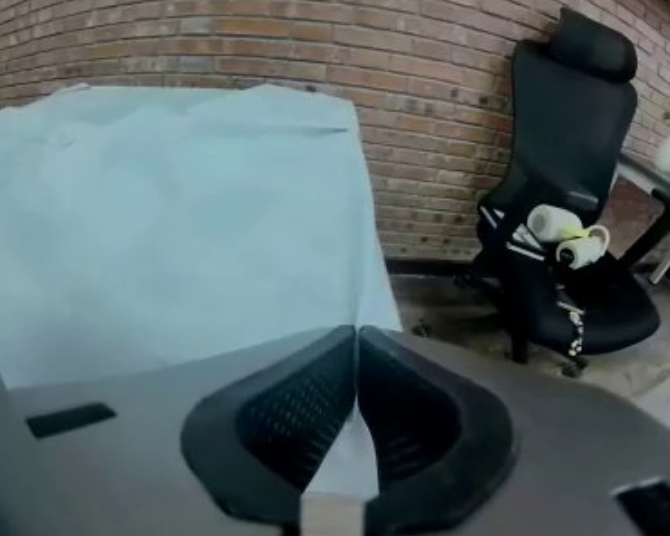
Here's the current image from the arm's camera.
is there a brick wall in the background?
yes, there is
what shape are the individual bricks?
rectangular
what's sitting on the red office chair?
the office chair is actually black, and it has some white items on its seat.
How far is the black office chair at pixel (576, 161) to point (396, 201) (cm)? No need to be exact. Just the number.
64
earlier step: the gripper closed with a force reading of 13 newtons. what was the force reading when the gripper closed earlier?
13 newtons
